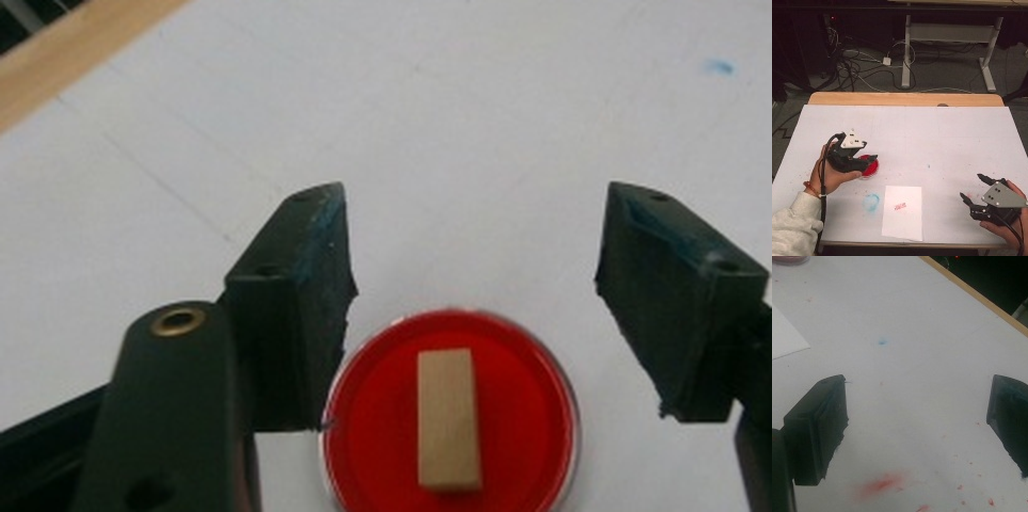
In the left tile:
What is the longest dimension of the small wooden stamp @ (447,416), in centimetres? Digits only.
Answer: 3.6
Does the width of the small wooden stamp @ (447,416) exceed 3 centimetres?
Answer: No.
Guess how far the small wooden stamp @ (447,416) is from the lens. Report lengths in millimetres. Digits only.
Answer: 141
